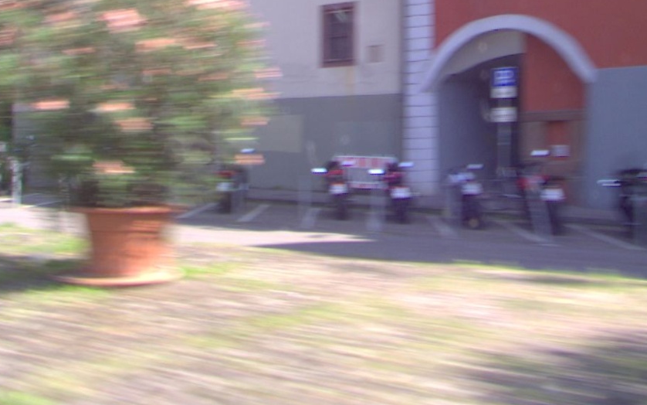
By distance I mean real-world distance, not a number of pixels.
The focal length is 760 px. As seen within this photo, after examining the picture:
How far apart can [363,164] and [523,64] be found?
5054 millimetres

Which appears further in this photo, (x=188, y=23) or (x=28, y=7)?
(x=28, y=7)

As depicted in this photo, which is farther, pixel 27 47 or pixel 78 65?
pixel 27 47

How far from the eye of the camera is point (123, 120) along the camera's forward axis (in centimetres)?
543

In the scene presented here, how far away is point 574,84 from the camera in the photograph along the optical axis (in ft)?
56.2

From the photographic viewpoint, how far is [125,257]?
20.1ft

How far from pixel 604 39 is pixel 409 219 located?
19.4 ft

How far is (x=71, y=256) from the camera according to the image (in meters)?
7.68

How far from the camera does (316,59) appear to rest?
21.8 m

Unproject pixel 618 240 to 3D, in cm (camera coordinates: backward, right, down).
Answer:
(-1245, 501, 64)

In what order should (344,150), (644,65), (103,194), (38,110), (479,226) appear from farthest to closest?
(344,150), (644,65), (479,226), (103,194), (38,110)

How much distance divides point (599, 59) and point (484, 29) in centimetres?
321

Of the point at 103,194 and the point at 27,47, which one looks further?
the point at 103,194

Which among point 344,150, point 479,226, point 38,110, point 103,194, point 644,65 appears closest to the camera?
point 38,110

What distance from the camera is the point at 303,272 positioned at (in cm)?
676

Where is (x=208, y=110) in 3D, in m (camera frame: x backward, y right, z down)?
(-5.94, -0.87, -0.68)

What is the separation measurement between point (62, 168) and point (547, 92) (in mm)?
14134

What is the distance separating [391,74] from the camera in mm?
20294

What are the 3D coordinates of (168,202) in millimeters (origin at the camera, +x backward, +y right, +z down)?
(-6723, -1302, -8)

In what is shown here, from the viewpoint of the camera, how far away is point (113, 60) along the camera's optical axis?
18.9ft

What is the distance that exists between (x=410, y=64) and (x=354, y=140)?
2644 mm

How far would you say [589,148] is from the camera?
54.2 ft

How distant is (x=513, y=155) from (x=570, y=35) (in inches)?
216
